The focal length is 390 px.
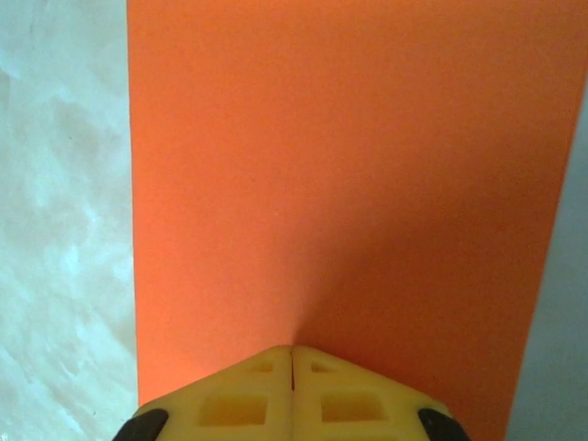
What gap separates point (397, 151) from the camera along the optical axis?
0.073m

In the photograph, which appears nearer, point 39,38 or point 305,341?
point 305,341

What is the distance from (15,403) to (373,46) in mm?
210

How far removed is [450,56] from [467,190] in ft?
0.075

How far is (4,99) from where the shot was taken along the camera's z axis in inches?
5.23

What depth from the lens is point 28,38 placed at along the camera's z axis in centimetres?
12.0

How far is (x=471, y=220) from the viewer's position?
6.9 cm

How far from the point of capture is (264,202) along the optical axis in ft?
0.294

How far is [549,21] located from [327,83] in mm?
37

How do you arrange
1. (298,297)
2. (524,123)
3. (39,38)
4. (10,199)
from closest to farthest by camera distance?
(524,123), (298,297), (39,38), (10,199)

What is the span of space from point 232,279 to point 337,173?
0.039 metres

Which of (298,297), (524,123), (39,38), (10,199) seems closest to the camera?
(524,123)

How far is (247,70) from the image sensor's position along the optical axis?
0.279 ft

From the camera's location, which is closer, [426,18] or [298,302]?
[426,18]

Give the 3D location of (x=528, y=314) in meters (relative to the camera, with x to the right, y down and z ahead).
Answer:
(0.041, 0.016, 0.068)

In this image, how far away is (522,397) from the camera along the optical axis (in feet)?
0.232

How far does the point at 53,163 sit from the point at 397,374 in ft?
0.396

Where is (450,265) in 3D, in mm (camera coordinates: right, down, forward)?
(29, 8, 72)

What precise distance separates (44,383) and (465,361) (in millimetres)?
164

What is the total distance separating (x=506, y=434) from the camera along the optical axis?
0.241 ft

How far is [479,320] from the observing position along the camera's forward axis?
0.235ft

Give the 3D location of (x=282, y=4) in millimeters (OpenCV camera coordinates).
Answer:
(-2, -43, 78)

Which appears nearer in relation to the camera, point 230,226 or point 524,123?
point 524,123
